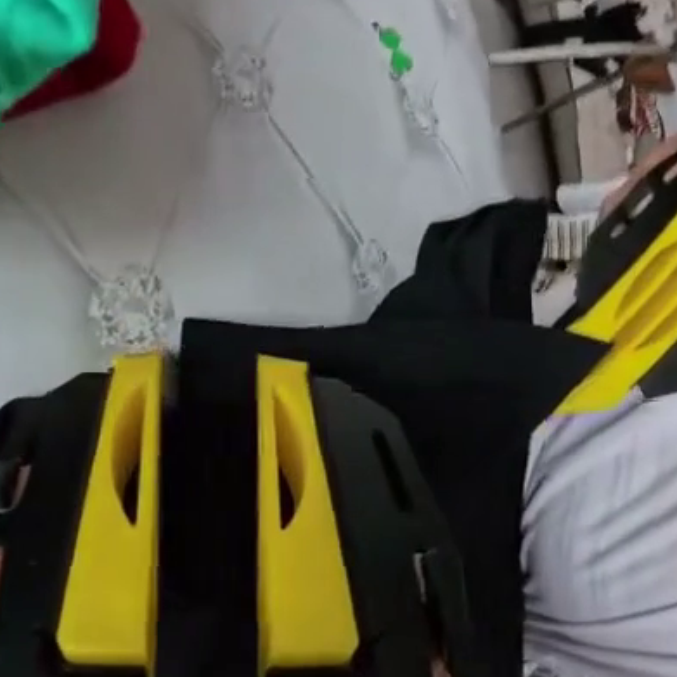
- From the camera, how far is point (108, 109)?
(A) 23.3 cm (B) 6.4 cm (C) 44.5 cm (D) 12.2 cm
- D
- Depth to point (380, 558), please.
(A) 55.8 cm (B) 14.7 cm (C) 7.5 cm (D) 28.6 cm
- C
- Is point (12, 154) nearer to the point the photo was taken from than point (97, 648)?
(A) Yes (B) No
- B
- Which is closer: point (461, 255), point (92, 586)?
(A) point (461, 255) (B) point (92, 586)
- B
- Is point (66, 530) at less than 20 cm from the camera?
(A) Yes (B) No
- A
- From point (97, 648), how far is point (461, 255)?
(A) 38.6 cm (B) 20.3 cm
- B
